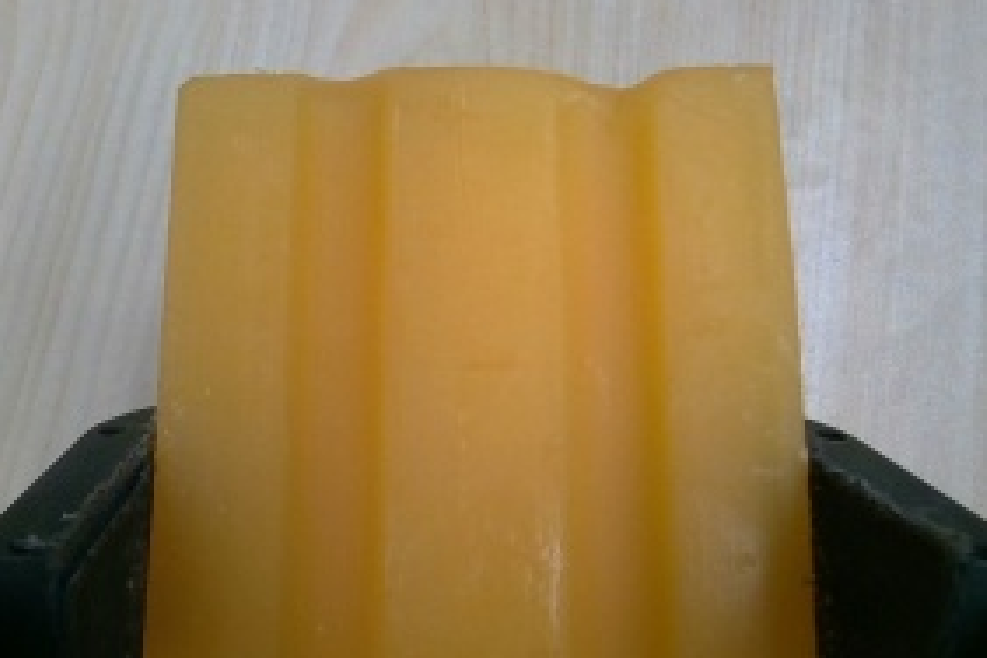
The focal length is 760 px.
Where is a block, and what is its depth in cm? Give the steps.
Position in the image: (474, 460)
Endpoints: (159, 446), (803, 446)
Size in pixels = 803 - 159 = 644 px
True size ≈ 6.6 cm
Distance = focal length * true size / size in pixels = 760 * 6.6 / 644 = 7.8 cm
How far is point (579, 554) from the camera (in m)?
0.074
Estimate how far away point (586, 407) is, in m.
0.076
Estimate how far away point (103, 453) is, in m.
0.081
